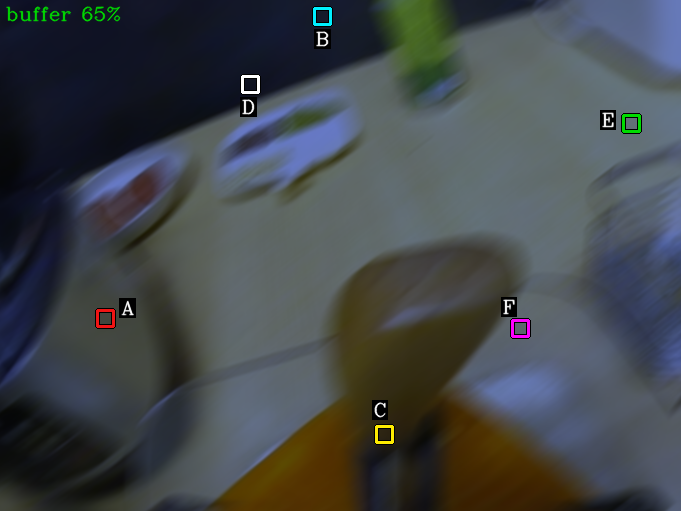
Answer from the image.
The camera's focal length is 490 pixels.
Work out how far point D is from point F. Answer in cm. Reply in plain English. My estimate is 60.2 cm.
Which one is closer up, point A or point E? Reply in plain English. Point A is nearer the lens.
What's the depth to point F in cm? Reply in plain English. That's 26.9 cm.
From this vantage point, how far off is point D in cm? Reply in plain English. I'd estimate 68.7 cm.
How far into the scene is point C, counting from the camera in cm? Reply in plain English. The camera is 10.6 cm from point C.
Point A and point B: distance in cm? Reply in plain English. Around 58.0 cm, point to point.
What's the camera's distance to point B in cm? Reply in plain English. The camera is 61.7 cm from point B.
